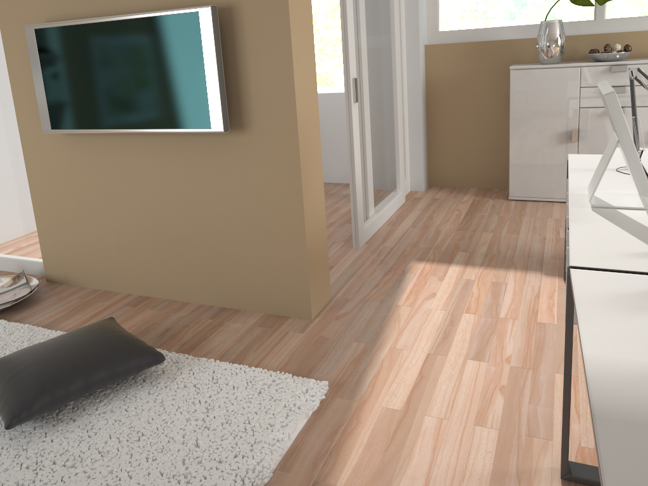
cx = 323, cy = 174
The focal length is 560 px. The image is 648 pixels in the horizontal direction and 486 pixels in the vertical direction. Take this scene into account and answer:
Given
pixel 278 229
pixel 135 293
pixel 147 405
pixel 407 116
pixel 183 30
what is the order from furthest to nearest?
1. pixel 407 116
2. pixel 135 293
3. pixel 278 229
4. pixel 183 30
5. pixel 147 405

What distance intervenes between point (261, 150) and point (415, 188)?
8.84 feet

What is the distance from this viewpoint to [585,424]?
1918 mm

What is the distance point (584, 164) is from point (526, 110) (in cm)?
181

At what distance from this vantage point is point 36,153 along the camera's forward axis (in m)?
3.29

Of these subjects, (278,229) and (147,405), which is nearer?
(147,405)

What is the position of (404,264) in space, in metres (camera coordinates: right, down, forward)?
(0.49, 0.56, 3.41)

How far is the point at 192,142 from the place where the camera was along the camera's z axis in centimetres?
283

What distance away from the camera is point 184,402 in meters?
2.13

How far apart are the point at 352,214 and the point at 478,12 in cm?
233

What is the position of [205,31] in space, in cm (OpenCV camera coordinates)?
(-53, -64, 251)

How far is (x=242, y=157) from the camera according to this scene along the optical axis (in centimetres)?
273

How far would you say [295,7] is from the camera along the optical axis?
2.52 metres

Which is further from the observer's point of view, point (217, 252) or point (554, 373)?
point (217, 252)

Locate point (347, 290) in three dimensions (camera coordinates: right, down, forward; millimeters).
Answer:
(129, 648, 3109)

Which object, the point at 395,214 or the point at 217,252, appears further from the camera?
the point at 395,214

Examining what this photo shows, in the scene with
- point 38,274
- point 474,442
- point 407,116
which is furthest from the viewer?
point 407,116

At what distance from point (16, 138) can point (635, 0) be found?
15.1 feet

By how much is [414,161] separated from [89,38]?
3.07 m

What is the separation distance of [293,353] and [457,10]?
3547 mm

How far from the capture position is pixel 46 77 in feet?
9.71

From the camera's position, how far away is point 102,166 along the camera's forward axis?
3110 millimetres

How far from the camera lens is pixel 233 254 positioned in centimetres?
289
